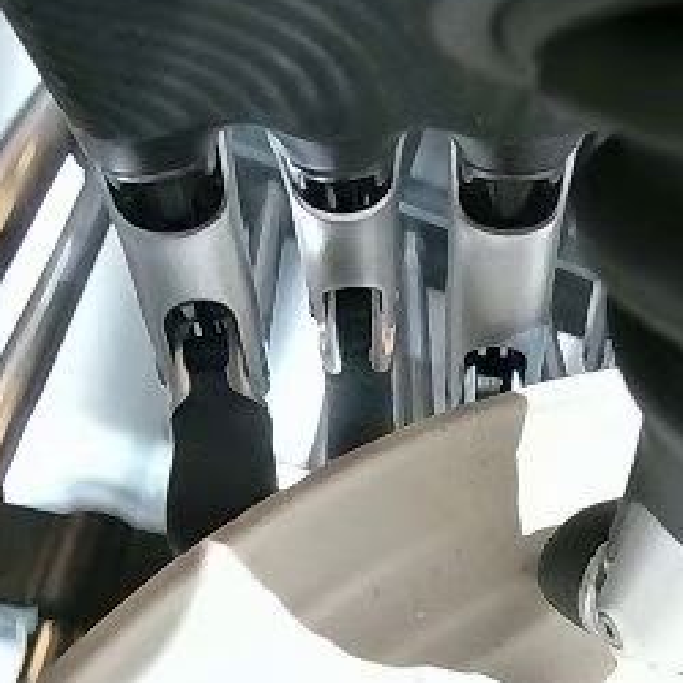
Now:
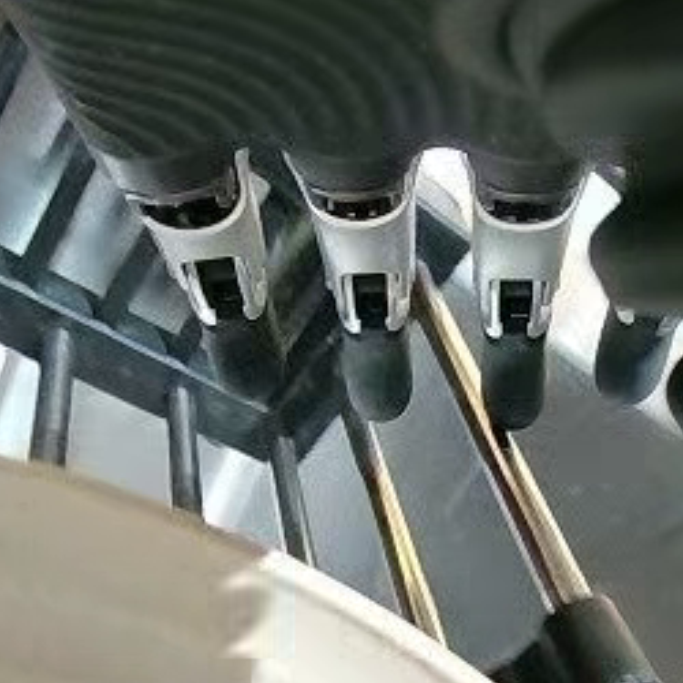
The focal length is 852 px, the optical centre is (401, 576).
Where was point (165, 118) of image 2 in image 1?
on the gripper
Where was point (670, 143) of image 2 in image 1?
on the gripper
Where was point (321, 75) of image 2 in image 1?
on the gripper
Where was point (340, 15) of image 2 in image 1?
on the gripper
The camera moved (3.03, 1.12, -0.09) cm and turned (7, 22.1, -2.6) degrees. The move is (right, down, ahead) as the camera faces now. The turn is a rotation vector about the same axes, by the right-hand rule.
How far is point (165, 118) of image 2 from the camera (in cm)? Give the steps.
In image 1: it moves with the camera, so can't triangulate
Depth by eye ≈ 9.0 cm
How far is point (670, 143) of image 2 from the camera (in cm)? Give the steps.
In image 1: it moves with the camera, so can't triangulate
Depth by eye ≈ 5.6 cm
